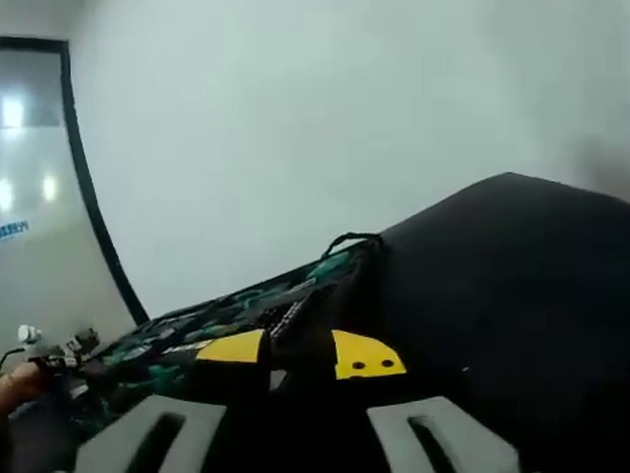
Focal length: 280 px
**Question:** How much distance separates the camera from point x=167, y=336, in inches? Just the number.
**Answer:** 14.5

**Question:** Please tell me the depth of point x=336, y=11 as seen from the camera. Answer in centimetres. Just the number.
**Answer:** 44.9

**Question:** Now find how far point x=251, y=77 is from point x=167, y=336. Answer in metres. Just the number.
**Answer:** 0.558

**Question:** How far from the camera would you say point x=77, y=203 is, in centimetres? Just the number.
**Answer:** 85.8

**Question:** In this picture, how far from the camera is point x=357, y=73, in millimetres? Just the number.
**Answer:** 484

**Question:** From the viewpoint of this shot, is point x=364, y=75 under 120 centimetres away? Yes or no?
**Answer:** Yes.

